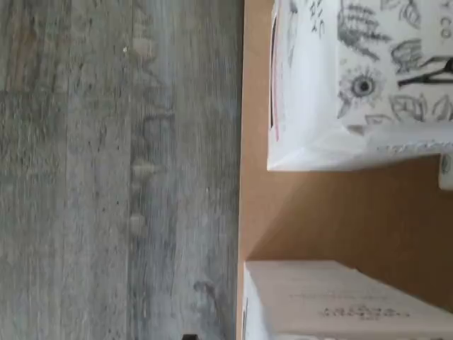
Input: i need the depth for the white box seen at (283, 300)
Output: ~0.169 meters.
